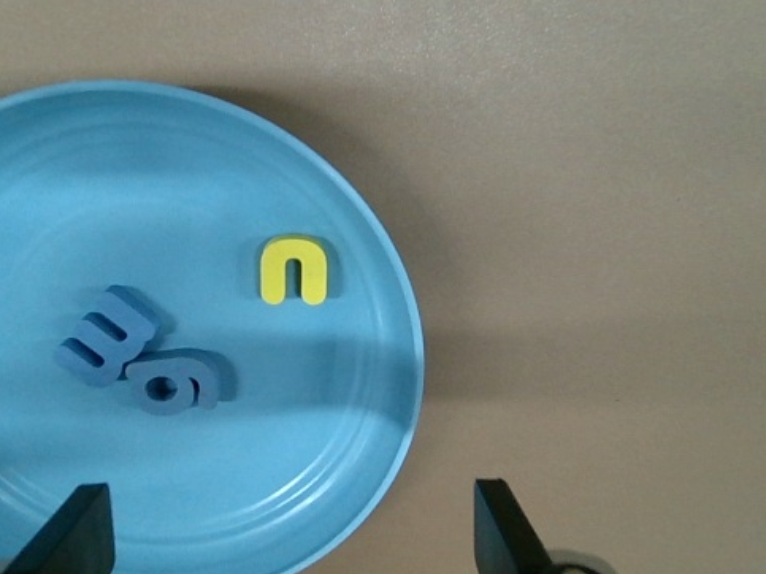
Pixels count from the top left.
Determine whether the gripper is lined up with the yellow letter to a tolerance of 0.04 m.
nope
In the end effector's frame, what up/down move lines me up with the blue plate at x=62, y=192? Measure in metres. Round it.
up by 0.08 m
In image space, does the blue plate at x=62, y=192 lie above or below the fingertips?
above
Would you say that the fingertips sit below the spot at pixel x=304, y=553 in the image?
nope
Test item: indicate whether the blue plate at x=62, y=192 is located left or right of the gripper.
left
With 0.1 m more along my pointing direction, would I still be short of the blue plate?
nope
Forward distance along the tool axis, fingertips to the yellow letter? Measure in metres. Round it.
0.06 m
